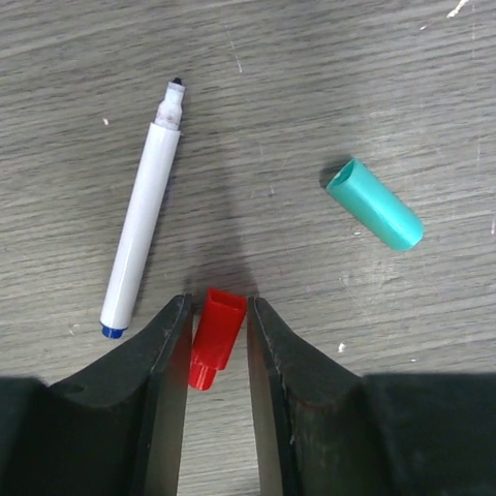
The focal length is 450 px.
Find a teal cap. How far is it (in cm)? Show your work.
Location: (354, 188)
Edge pixels: (362, 223), (392, 192)
Size in the image = √((392 − 362)² + (223 − 192)²) = 43 px
Real size ≈ 1.2 cm
Depth = focal length × real size / size in the image = 450 × 1.2 / 43 = 12.6 cm
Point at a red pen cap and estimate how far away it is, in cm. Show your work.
Location: (223, 314)
Edge pixels: (202, 390), (229, 293)
Size in the image = √((229 − 202)² + (390 − 293)²) = 101 px
Real size ≈ 3.4 cm
Depth = focal length × real size / size in the image = 450 × 3.4 / 101 = 15.1 cm
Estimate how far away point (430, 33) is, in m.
0.124
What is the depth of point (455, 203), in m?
0.139
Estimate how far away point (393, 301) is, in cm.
15.0
